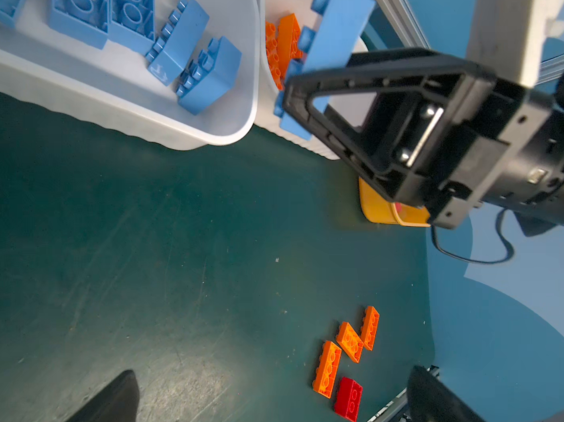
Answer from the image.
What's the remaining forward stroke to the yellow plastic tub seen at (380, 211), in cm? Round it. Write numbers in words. Thirty-six centimetres
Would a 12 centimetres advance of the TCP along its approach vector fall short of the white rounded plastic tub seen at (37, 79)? No
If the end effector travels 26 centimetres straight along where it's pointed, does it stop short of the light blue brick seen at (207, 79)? No
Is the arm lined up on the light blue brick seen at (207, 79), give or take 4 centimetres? No
